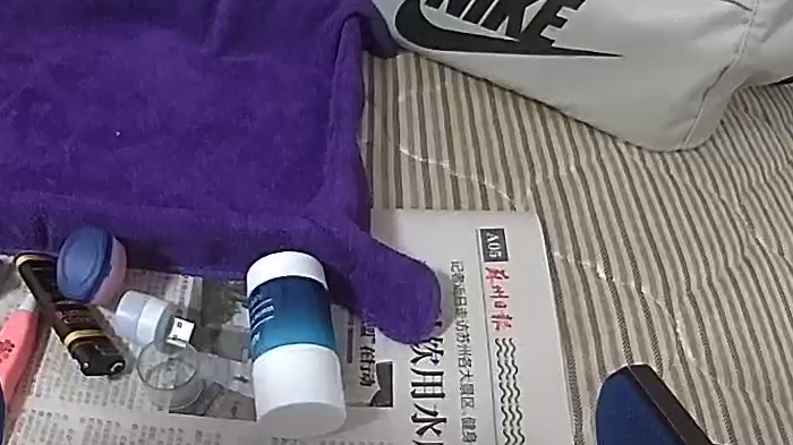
length (the bottle at (293, 343)):
81 millimeters.
depth at the bottle at (293, 343):
273 millimeters.
camera depth of the grey-striped bench at (741, 304):
321 millimeters.
